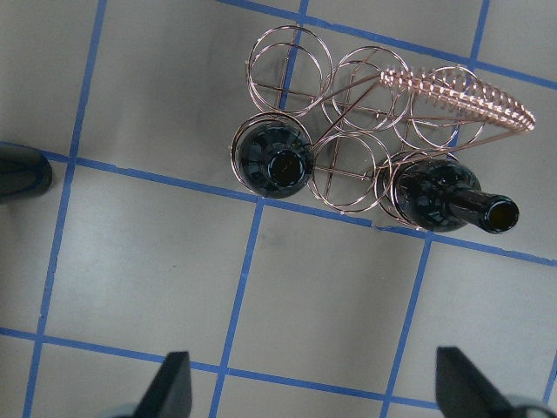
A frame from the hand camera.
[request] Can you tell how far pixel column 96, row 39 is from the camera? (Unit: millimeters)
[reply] About 493 mm from the camera.
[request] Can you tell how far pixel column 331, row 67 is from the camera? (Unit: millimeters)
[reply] About 511 mm from the camera.
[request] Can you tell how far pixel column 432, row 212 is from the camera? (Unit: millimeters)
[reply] About 372 mm from the camera.
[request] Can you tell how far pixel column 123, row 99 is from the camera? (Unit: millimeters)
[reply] About 503 mm from the camera.
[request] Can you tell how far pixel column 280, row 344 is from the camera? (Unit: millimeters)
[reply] About 551 mm from the camera.
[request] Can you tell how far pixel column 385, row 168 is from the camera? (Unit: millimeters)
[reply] About 489 mm from the camera.
